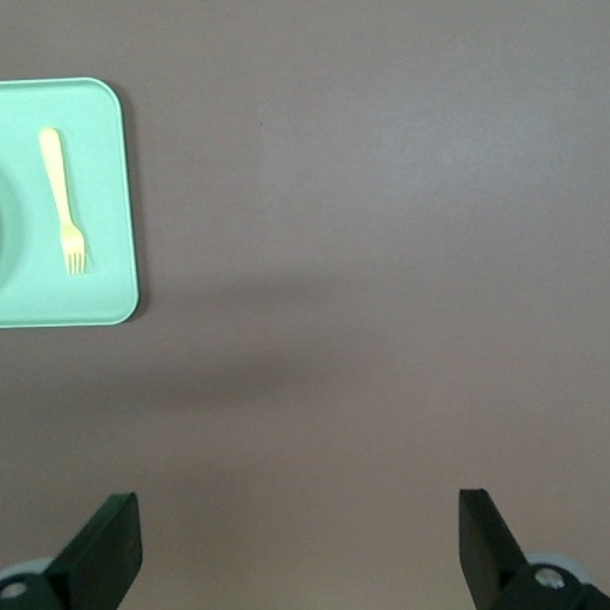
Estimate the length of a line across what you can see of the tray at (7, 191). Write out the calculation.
True span ≈ 26.8 cm
Edges: (4, 82), (11, 327)
Span in pixels = √((11 − 4)² + (327 − 82)²) = 245 px
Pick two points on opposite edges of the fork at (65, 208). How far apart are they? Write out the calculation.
True span ≈ 15.8 cm
Edges: (48, 128), (79, 272)
Span in pixels = √((79 − 48)² + (272 − 128)²) = 147 px
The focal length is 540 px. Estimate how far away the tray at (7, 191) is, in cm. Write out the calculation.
Depth = focal length × true span / span in pixels = 540 × 26.8 / 245 = 59.1 cm
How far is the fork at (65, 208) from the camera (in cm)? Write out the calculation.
Depth = focal length × true span / span in pixels = 540 × 15.8 / 147 = 58.0 cm
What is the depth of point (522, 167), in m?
0.578
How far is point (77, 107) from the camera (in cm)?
57.7
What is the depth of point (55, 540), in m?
0.665
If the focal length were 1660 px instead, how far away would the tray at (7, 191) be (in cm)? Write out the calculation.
Depth = focal length × true span / span in pixels = 1660 × 26.8 / 245 = 181.6 cm
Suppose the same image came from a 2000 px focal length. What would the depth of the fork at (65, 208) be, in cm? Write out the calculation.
Depth = focal length × true span / span in pixels = 2000 × 15.8 / 147 = 215.0 cm
